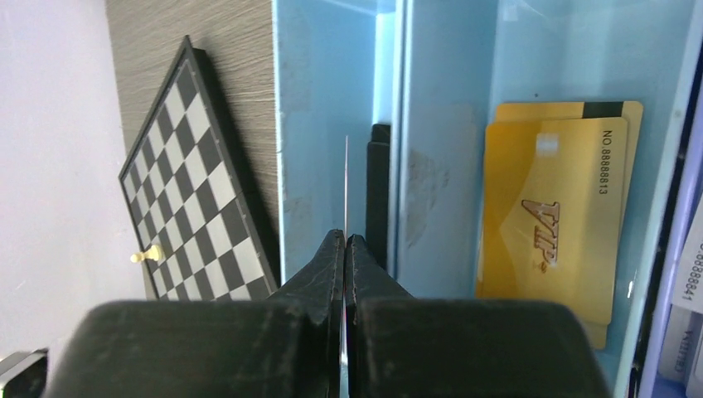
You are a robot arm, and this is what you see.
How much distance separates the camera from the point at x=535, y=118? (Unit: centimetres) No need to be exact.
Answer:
15cm.
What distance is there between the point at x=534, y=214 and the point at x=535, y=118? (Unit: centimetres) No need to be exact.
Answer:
4cm.
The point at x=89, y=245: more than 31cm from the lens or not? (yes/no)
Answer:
Yes.
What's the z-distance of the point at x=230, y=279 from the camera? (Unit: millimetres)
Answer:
343mm.
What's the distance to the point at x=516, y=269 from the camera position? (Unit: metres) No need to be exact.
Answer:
0.17m.
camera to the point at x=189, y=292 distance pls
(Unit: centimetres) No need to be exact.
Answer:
42cm.
